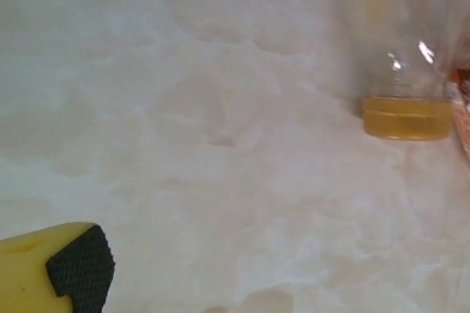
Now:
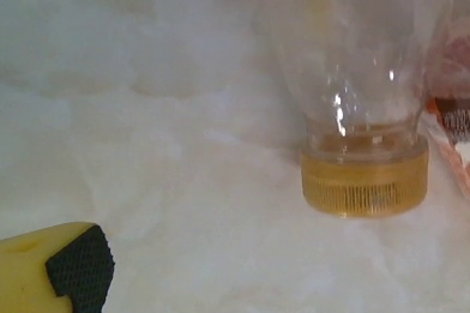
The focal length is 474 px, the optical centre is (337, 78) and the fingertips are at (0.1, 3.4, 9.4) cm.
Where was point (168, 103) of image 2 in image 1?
[276, 57]
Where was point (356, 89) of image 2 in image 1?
[407, 57]
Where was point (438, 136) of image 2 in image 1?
[455, 100]
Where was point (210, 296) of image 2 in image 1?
[291, 200]
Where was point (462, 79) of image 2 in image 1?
out of view
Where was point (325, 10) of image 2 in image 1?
out of view
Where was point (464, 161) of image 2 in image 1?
out of view
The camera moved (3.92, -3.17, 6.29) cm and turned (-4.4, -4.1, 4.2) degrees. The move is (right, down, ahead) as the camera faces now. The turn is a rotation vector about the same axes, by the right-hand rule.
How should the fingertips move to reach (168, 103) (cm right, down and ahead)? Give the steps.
Match in image 1: (276, 57)
Lens distortion: small
Corrected for the turn = (276, 57) rotated by (4.4, 4.1, -4.2) degrees = (307, 24)
Disparity in x = 307 - 168 = 139 px
Pixels from centre = 307 - 337 = -30 px
Depth = (focal length * move right - pixels from centre * move ahead) / disparity = (474 * 3.92 - (-30) * 6.29) / 139 = (1858.08 - (-188.7)) / 139 = 2046.78 / 139 = 14.7 cm
Right of the camera = (x - centre x) * depth / focal length = (168 - 337) * 14.7 / 474 = -5.2 cm
Down from the camera = (y - centre y) * depth / focal length = (103 - 78) * 14.7 / 474 = 0.8 cm
Offset = (right, down, depth) - fingertips = (-5.2, 0.8, 14.7) - (0.1, 3.4, 9.4) = (-5.3, -2.6, 5.3) cm
Would closing now pinch that exact spot? no
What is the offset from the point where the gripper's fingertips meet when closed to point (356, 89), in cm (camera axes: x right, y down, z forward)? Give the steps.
Match in image 1: (407, 57)
Lens distortion: small
Corrected for the turn = (407, 57) rotated by (4.4, 4.1, -4.2) degrees = (440, 13)
Disparity in x = 440 - 356 = 84 px
Pixels from centre = 440 - 337 = 103 px
Depth = (focal length * move right - pixels from centre * move ahead) / disparity = (474 * 3.92 - 103 * 6.29) / 84 = (1858.08 - 647.87) / 84 = 1210.21 / 84 = 14.4 cm
Right of the camera = (x - centre x) * depth / focal length = (356 - 337) * 14.4 / 474 = 0.6 cm
Down from the camera = (y - centre y) * depth / focal length = (89 - 78) * 14.4 / 474 = 0.3 cm
Offset = (right, down, depth) - fingertips = (0.6, 0.3, 14.4) - (0.1, 3.4, 9.4) = (0.5, -3.1, 5.0) cm
Would closing now pinch that exact spot? no
